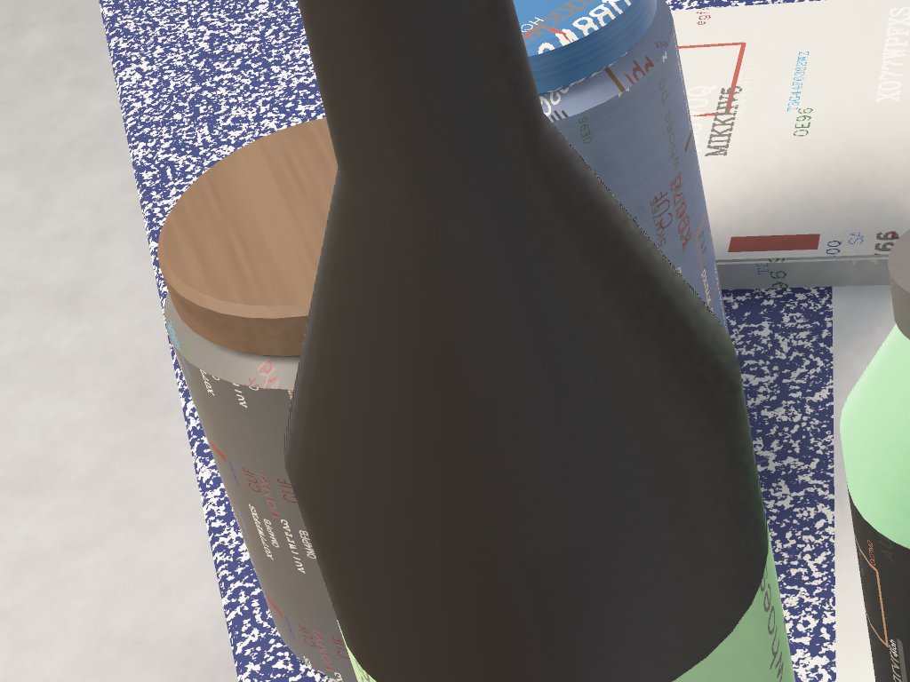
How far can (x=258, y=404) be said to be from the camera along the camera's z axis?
1.730ft

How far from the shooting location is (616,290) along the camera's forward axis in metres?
0.342

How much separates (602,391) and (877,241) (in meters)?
0.354

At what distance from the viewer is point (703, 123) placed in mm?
745

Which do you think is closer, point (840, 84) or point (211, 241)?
point (211, 241)

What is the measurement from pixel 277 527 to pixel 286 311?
69 mm

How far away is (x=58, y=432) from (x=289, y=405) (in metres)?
1.293

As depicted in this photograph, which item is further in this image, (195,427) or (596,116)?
(195,427)

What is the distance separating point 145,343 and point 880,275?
1.241 meters

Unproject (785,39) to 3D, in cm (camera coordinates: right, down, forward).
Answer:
(11.3, -10.3, 77.6)

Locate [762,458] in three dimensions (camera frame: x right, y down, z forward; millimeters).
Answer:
(85, 33, 628)

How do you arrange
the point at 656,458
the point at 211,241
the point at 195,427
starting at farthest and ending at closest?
1. the point at 195,427
2. the point at 211,241
3. the point at 656,458

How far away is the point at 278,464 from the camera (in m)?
0.539

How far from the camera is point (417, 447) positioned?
34.1 cm

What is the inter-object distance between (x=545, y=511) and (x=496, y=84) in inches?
2.55

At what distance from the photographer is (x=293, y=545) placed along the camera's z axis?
0.557 m

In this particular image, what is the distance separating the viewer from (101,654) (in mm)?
1573

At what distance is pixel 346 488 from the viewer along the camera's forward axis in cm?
35.1

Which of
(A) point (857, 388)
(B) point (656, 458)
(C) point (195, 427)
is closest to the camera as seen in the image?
(B) point (656, 458)

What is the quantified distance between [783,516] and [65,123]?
1646 mm

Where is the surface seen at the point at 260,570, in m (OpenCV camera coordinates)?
(-0.050, 0.059, 0.583)

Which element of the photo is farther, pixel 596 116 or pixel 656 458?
pixel 596 116

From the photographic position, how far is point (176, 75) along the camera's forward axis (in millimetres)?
868
